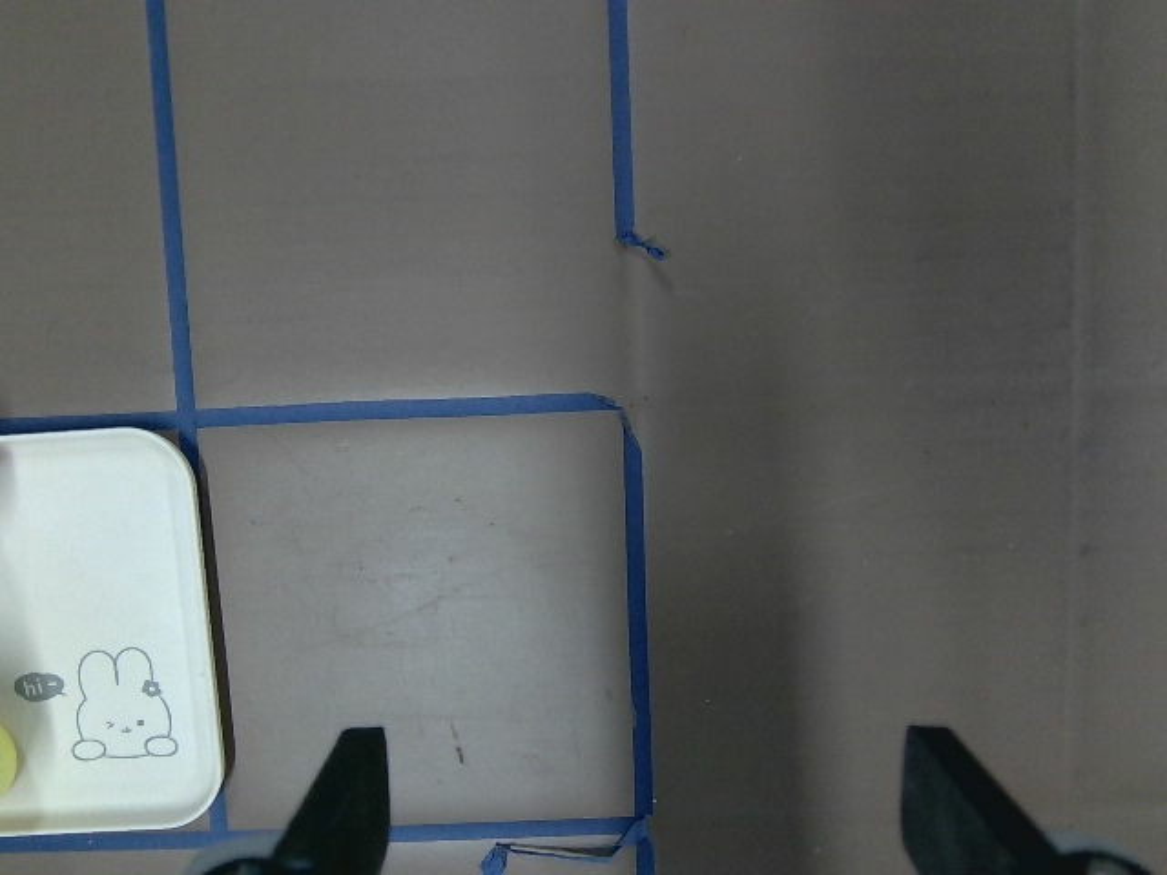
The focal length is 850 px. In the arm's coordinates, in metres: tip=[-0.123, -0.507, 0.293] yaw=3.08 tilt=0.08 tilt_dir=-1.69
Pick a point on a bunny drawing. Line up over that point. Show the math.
Bunny drawing: pixel (123, 715)
Where the gripper would land: (614, 525)
Gap right in the picture ≈ -0.275 m
Gap up in the picture ≈ -0.100 m
Picture right, in the arm's axes = (cos(yaw), sin(yaw)) = (cos(3.08), sin(3.08)) = (-0.998, 0.062)
Picture up, in the arm's axes = (-sin(yaw), cos(yaw)) = (-0.062, -0.998)
Move = gap right × picture right + gap up × picture up = -0.275 × (-0.998, 0.062) + (-0.100) × (-0.062, -0.998) = (0.281, 0.083) m
Goal = tip + move = (-0.123, -0.507) + (0.281, 0.083) = (0.158, -0.424) m
Distance to move = √(0.281² + 0.083²) = 0.293 m
Lined up already (within 0.02 m)? 0.293 ≥ 0.02, so no
